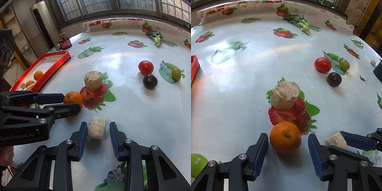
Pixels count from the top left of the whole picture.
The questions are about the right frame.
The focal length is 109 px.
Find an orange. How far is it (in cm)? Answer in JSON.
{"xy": [285, 137], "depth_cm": 10.3}
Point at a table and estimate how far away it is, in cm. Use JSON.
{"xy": [258, 67], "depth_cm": 17.9}
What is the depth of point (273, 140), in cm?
10.7
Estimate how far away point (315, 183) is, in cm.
10.8
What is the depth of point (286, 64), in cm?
19.5
